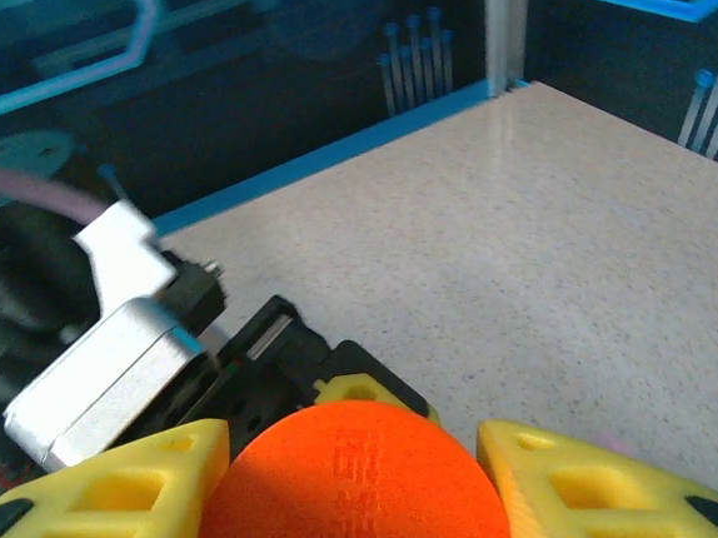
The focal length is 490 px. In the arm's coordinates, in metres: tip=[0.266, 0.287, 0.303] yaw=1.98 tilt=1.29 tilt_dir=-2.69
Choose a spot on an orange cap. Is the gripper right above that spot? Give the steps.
Orange cap: pixel (355, 479)
Spot straight below the gripper: (355, 444)
Offset right in the picture ≈ 0.002 m
Offset up in the picture ≈ -0.013 m
Picture right, in the arm's axes = (cos(yaw), sin(yaw)) = (cos(1.98), sin(1.98)) = (-0.398, 0.917)
Picture up, in the arm's axes = (-sin(yaw), cos(yaw)) = (-0.917, -0.398)
Move = offset right × picture right + offset up × picture up = 0.002 × (-0.398, 0.917) + (-0.013) × (-0.917, -0.398) = (0.011, 0.007) m
Goal = tip + move = (0.266, 0.287) + (0.011, 0.007) = (0.277, 0.294) m
Distance to move = √(0.011² + 0.007²) = 0.013 m
Lined up (within 0.02 m)? 0.013 < 0.02, so yes
